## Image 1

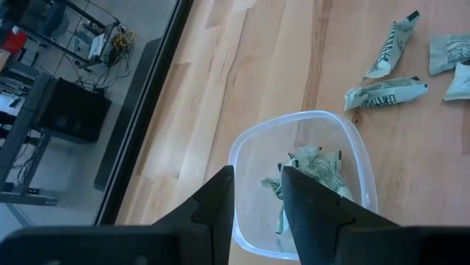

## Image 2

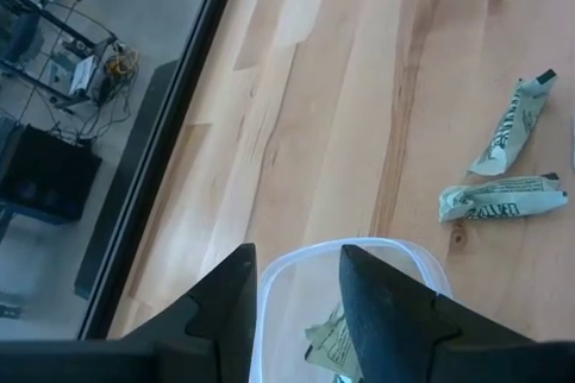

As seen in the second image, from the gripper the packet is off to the right.
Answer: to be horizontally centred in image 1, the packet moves left.
